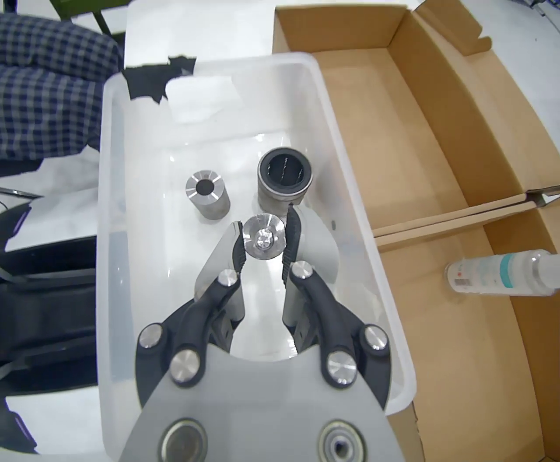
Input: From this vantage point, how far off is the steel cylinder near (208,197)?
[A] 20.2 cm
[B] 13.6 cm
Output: [A]
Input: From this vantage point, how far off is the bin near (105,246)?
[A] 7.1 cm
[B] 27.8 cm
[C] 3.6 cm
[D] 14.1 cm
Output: [D]
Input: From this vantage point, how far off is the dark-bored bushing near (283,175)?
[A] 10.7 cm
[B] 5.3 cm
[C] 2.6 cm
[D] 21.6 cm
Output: [D]
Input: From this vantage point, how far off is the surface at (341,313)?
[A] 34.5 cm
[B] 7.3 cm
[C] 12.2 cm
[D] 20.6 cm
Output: [B]
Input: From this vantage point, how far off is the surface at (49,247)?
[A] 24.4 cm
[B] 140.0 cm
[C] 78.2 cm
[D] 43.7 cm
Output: [D]
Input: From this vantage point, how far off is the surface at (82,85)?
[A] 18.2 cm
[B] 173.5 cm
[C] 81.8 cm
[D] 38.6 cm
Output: [D]
